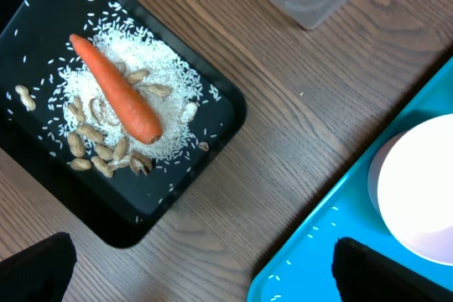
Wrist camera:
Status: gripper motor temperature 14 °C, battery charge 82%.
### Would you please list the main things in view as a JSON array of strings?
["black tray", "carrot", "peanuts", "white rice", "blue tray", "white round object", "wooden surface", "clear plastic object", "dark gripper fingers"]

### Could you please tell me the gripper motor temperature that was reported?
14 °C

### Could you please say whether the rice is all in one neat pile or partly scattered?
The rice is partly scattered, with loose grains around the main pile.

### Please report the distance between the lens and the black tray located at (x=188, y=179). A rough figure will do. Don't use digits.
Twenty-seven centimetres.

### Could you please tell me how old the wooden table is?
I can't tell the table's age from the photo.

### Does a 3.5 centimetres opening suffice to grasp the carrot located at (x=116, y=87) across its width?
Yes.

